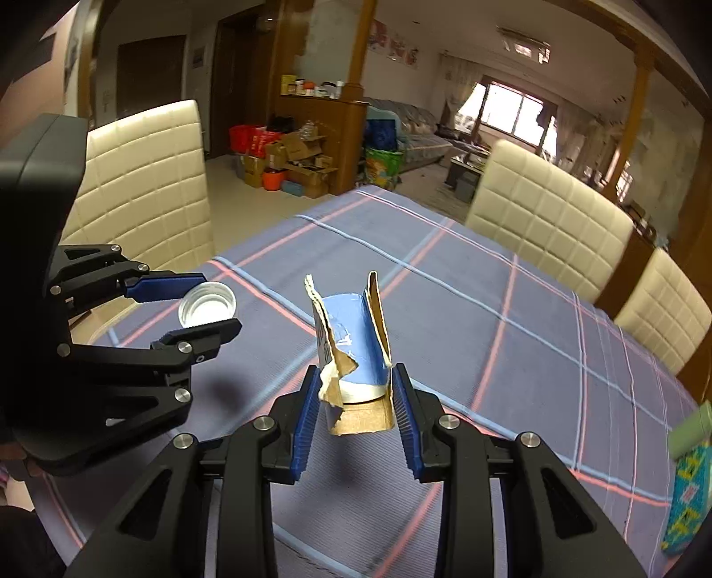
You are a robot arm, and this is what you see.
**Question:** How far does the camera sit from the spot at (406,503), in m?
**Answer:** 0.16

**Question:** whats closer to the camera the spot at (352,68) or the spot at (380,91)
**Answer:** spot at (352,68)

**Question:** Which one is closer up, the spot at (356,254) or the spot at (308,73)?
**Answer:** spot at (356,254)

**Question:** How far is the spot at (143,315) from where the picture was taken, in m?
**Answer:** 0.24

